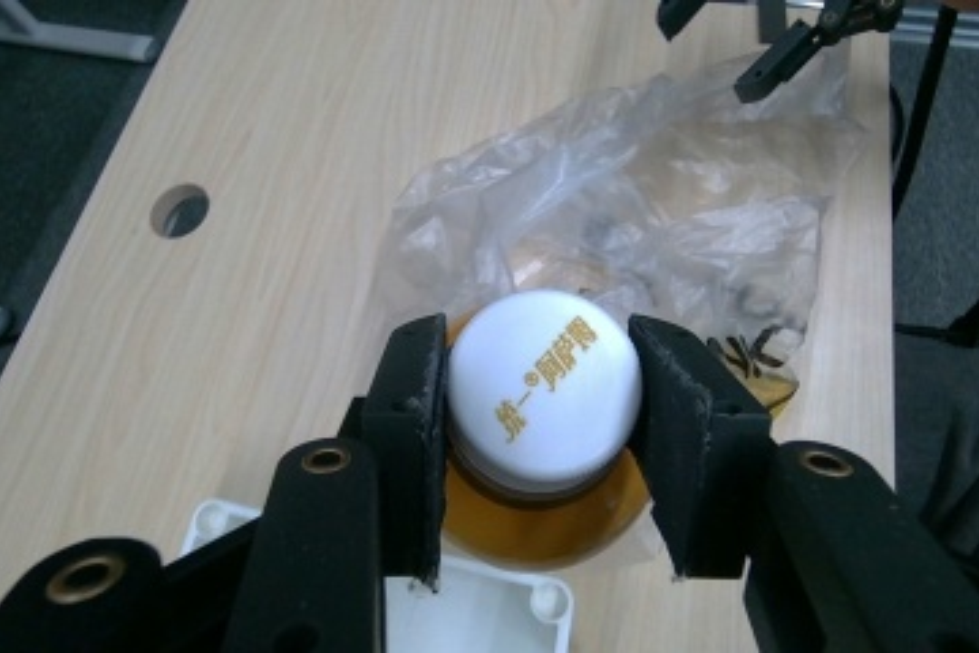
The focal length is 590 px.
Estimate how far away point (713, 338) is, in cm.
32.6
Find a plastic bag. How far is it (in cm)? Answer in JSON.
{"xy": [645, 202], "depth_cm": 40.6}
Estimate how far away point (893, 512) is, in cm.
6.0
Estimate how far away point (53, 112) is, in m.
1.48
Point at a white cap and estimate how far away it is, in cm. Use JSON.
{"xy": [545, 387], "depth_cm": 8.8}
